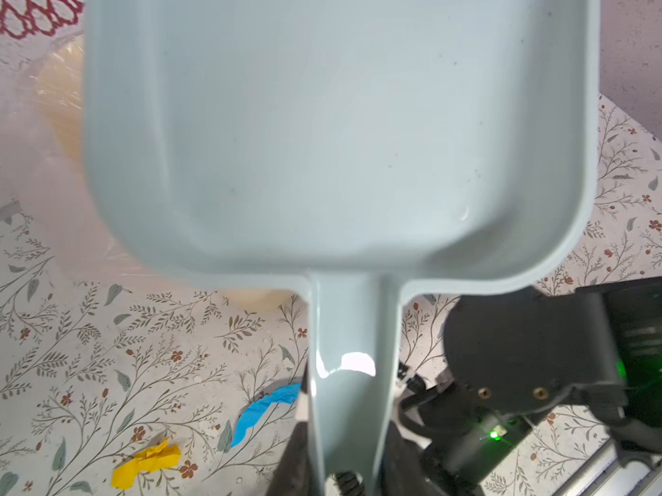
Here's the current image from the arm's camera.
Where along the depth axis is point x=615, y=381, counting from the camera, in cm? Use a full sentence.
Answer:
From the viewpoint of this photo, point x=615, y=381 is 12.2 cm away.
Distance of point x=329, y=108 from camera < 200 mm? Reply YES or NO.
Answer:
YES.
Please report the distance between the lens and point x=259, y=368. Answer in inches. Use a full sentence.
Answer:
From the lens, point x=259, y=368 is about 16.5 in away.
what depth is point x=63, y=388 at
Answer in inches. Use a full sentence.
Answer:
Point x=63, y=388 lies at roughly 16.6 in from the camera.
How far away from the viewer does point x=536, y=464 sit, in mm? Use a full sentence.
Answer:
Seen from the camera, point x=536, y=464 lies at a depth of 359 mm.
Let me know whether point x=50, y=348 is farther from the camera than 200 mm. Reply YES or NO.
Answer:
YES.
